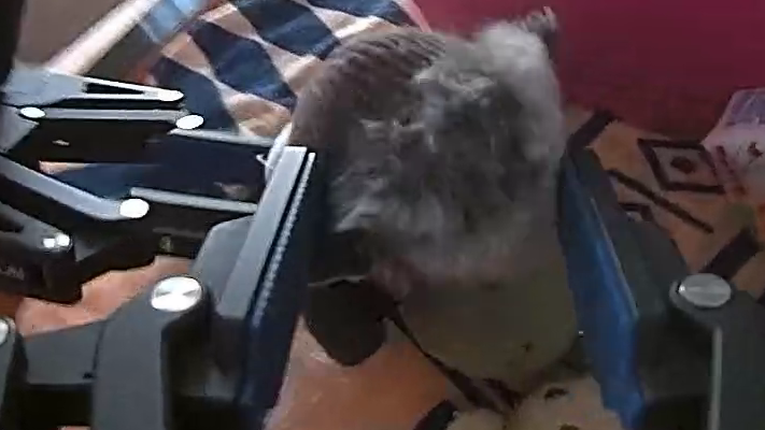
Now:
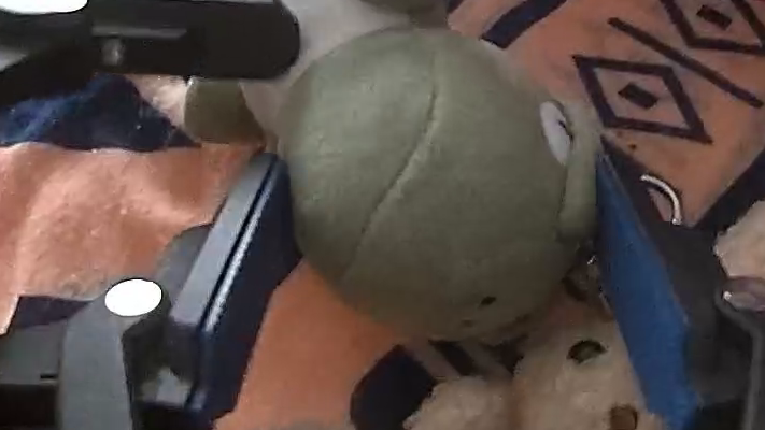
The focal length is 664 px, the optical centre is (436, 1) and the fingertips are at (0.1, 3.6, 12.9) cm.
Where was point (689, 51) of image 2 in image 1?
[662, 192]
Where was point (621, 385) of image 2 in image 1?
[572, 414]
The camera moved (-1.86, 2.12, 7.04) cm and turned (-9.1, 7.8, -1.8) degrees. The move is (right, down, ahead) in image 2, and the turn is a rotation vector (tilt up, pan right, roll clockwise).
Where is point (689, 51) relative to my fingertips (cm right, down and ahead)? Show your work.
In image 1: (662, 192)
Lens distortion: large, but it mostly cancels out here
With the camera's turn undone = (662, 192) rotated by (9.1, -7.8, 1.8) degrees = (555, 82)
Parallax in x = 555 - 689 = -134 px
Pixels from centre = 555 - 436 = 119 px
Depth = (focal length * move right - pixels from centre * move ahead) / parallax = (664 * (-1.86) - 119 * 7.04) / (-134) = (-1235.04 - 837.76) / (-134) = -2072.8 / (-134) = 15.5 cm
Right of the camera ≈ 6.2 cm
Down from the camera ≈ 1.2 cm
From the fingertips = (right, down, depth) - fingertips = (6.2, 1.2, 15.5) - (0.1, 3.6, 12.9) = (6.1, -2.4, 2.6) cm
Would closing now pinch that exact spot? no
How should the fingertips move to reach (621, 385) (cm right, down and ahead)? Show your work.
In image 1: (572, 414)
Lens distortion: large, but it mostly cancels out here
With the camera's turn undone = (572, 414) rotated by (9.1, -7.8, 1.8) degrees = (463, 277)
Parallax in x = 463 - 621 = -158 px
Pixels from centre = 463 - 436 = 27 px
Depth = (focal length * move right - pixels from centre * move ahead) / parallax = (664 * (-1.86) - 27 * 7.04) / (-158) = (-1235.04 - 190.08) / (-158) = -1425.12 / (-158) = 9.0 cm
Right of the camera ≈ 3.0 cm
Down from the camera ≈ 6.2 cm
From the fingertips = (right, down, depth) - fingertips = (3.0, 6.2, 9.0) - (0.1, 3.6, 12.9) = (2.9, 2.6, -3.9) cm
Would closing now pinch that exact spot? maybe
